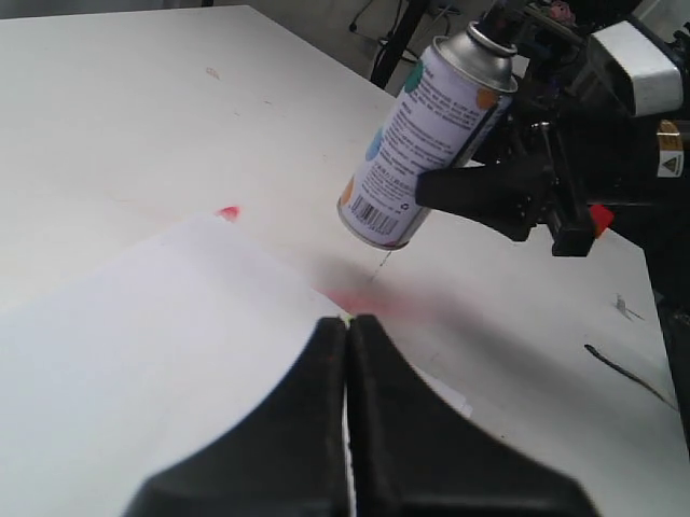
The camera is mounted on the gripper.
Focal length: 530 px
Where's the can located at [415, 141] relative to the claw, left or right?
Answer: Right
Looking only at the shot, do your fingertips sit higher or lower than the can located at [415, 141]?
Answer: Lower
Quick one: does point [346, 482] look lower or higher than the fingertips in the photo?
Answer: Lower
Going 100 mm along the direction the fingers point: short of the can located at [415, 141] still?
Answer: Yes
